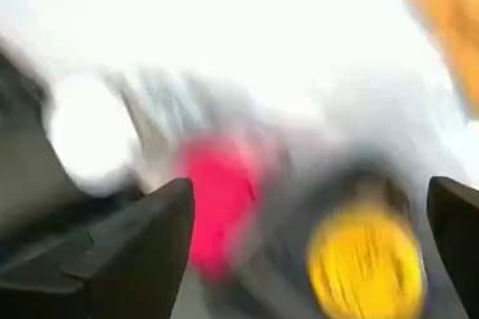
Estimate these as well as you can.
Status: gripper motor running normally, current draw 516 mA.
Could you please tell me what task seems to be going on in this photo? Possibly reaching for an object; too blurry to be sure
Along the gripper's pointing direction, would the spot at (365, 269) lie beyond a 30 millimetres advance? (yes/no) Yes.
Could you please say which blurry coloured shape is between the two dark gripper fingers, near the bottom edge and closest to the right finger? The yellow round shape
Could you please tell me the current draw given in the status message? 516 mA
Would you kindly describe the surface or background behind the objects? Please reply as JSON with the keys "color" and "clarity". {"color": "white and grey", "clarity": "blurry"}
